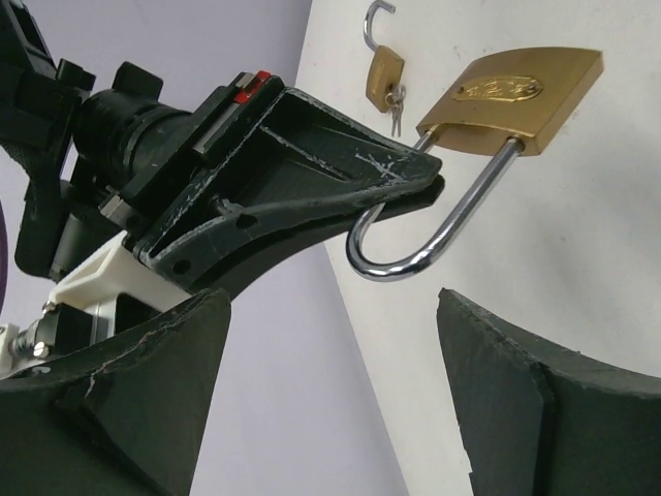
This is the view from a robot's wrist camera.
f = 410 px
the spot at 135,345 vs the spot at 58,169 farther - The spot at 58,169.
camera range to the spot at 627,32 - 252 millimeters.
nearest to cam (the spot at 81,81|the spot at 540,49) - The spot at 540,49.
